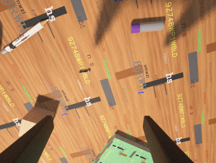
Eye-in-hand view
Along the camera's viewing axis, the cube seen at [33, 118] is 23.5 cm out.
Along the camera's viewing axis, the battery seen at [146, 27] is 19.8 cm out.
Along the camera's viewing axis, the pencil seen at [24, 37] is 20.7 cm out.
